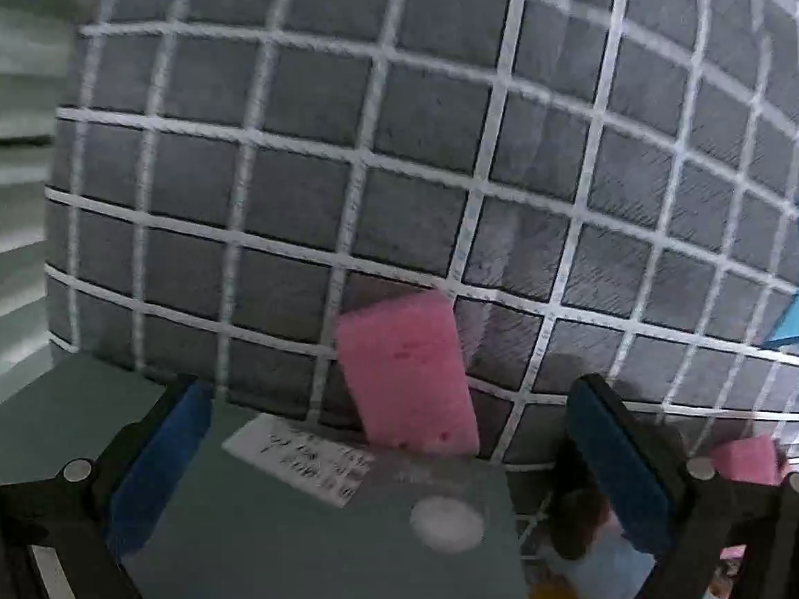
How wide is the pink sponge at pixel (408,372), for grasping purposes in centimetres? A rough figure will do. Write numbers in words. Five centimetres
How far into the scene is the checked mat at pixel (399,97), counting from the camera in centimetres? A rough figure will do. Write numbers in words. Sixteen centimetres
Work out how far the pink sponge at pixel (408,372) is from the camera's viewpoint. I need it in centimetres. A rough figure will do. Write numbers in words. Seventeen centimetres
